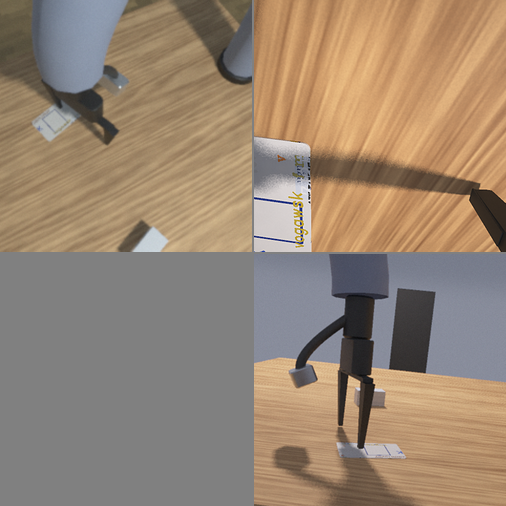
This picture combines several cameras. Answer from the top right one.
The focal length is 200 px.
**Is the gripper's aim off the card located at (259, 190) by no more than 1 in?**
no

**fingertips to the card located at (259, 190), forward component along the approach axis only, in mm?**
Around 6 mm forward.

